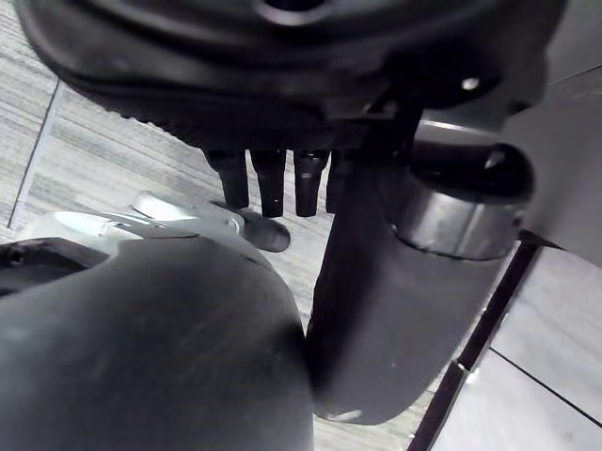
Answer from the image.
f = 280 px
<question>Say the depth of the surface at (187,94).</question>
<answer>I'd say 5 cm.</answer>
<question>Work out how far the surface at (187,278) is from the camera's viewpoint.</question>
<answer>Approximately 8 cm.</answer>
<question>I'd like to know which is nearer the camera: the surface at (490,304) or the surface at (199,289).</question>
<answer>That would be the surface at (199,289).</answer>
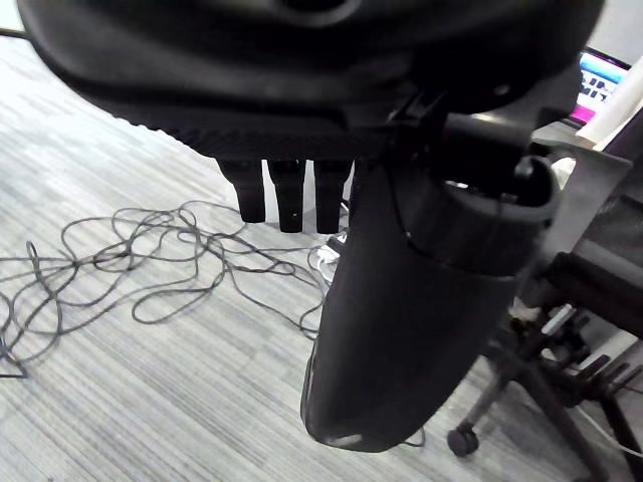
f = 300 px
<question>Say the depth of the surface at (96,422).</question>
<answer>I'd say 55 cm.</answer>
<question>Work out how far the surface at (181,173) is from the camera's viewpoint.</question>
<answer>Approximately 138 cm.</answer>
<question>I'd like to know which is nearer the camera: the surface at (136,180) or the surface at (433,404).</question>
<answer>That would be the surface at (433,404).</answer>
